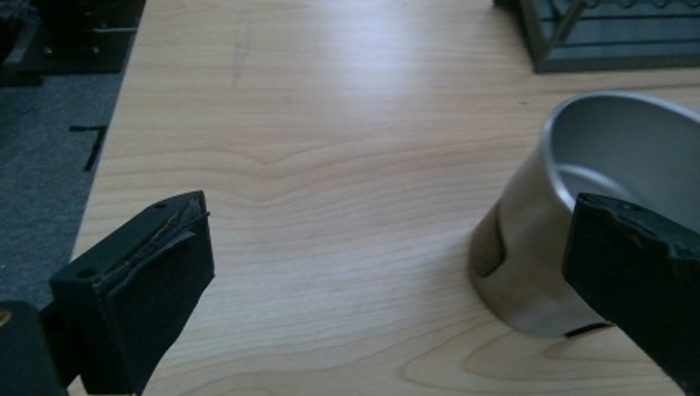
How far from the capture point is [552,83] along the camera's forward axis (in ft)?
0.865

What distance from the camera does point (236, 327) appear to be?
159 millimetres

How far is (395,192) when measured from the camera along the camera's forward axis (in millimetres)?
203

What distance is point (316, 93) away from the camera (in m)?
0.240

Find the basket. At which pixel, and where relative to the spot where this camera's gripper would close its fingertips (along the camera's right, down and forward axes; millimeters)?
(613, 40), offset (187, -120, 155)

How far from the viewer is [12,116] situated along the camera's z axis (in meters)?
1.015

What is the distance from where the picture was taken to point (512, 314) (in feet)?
0.522

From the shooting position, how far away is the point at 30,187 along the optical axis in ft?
2.956

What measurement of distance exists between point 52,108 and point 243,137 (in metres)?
1.178

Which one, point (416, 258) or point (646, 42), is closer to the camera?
point (416, 258)

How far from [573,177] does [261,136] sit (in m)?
0.167

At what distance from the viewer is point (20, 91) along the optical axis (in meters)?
1.065

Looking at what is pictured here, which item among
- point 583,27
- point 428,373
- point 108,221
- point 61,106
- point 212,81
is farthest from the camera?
point 61,106

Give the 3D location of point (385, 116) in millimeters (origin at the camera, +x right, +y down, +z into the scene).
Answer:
(23, -53, 234)

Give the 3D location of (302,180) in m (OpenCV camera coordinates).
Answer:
(-0.027, -0.010, 0.203)

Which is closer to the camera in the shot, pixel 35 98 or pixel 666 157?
pixel 666 157

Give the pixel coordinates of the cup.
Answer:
(568, 188)

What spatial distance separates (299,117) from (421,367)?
15.7cm

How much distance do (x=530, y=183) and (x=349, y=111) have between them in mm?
138
